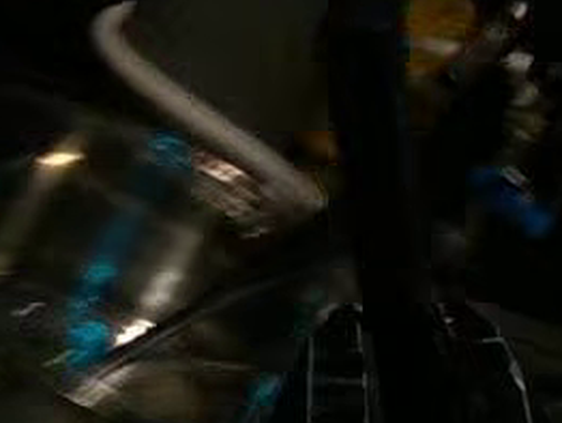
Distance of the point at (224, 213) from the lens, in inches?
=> Approximately 10 in
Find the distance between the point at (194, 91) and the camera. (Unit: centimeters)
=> Approximately 45 cm
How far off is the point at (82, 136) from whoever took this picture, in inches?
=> Approximately 10 in
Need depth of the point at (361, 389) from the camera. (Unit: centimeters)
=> Approximately 8 cm
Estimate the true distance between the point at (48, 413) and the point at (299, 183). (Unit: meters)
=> Approximately 0.28 m
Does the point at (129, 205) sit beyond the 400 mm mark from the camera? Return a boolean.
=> False
